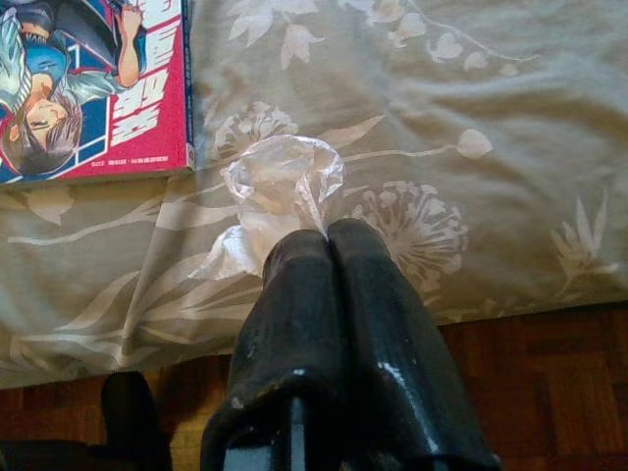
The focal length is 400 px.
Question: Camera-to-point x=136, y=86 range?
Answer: Roughly 263 mm

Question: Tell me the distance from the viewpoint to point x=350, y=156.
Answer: Roughly 263 mm

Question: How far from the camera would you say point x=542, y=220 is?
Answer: Roughly 269 mm

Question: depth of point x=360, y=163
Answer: Roughly 263 mm

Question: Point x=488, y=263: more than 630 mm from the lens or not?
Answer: Nope

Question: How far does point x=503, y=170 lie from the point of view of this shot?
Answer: Roughly 264 mm

